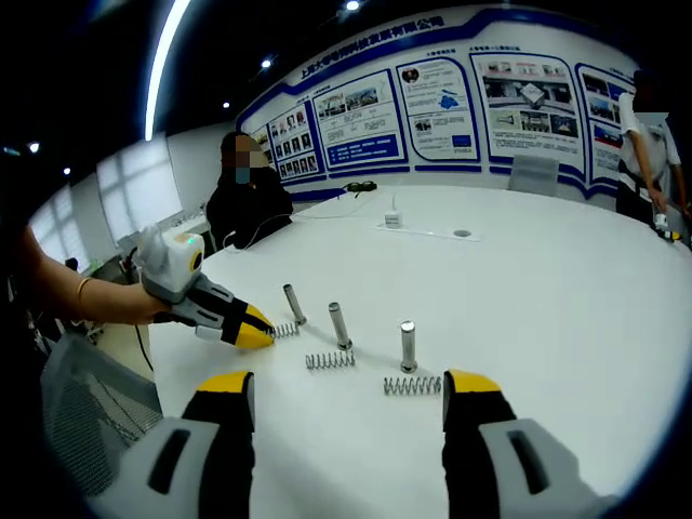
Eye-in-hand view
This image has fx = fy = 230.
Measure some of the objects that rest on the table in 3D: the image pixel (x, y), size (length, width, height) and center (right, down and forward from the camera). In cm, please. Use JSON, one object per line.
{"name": "silver metal pin", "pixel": [408, 364], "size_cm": [1.3, 0.8, 5.7], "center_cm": [5.5, 8.0, 18.6]}
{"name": "silver metal pin", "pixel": [344, 343], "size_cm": [1.3, 0.7, 5.7], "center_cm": [-0.6, 7.3, 23.0]}

